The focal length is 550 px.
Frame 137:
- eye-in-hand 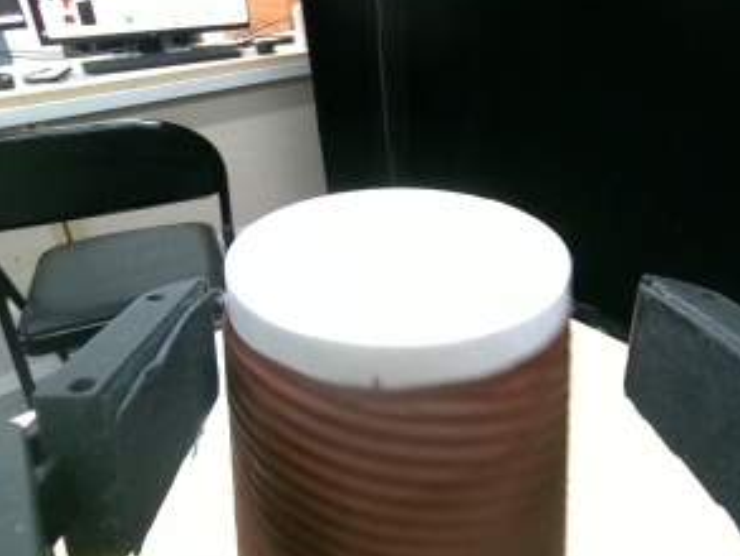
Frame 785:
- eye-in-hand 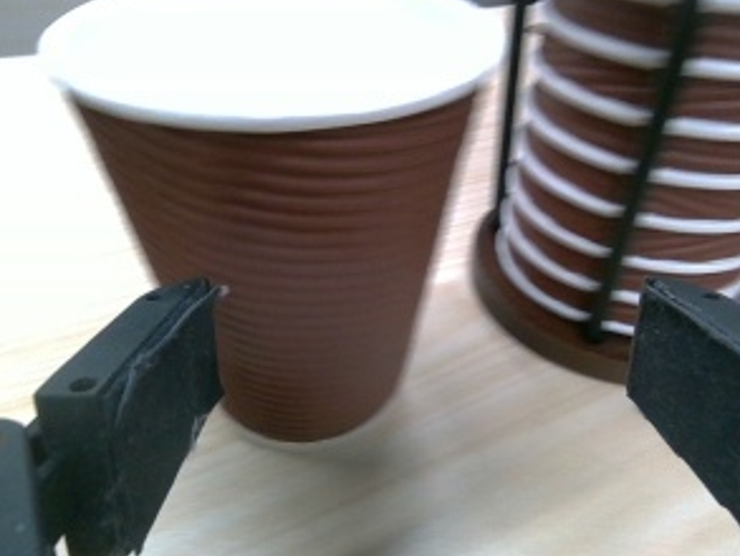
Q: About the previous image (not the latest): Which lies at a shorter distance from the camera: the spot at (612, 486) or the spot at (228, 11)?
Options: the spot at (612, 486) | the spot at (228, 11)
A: the spot at (612, 486)
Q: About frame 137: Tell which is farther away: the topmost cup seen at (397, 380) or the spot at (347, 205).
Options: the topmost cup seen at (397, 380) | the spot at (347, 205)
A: the spot at (347, 205)
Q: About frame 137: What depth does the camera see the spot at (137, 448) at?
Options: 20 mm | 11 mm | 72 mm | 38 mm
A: 72 mm
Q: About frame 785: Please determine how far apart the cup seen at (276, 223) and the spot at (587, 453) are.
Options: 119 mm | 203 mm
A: 119 mm
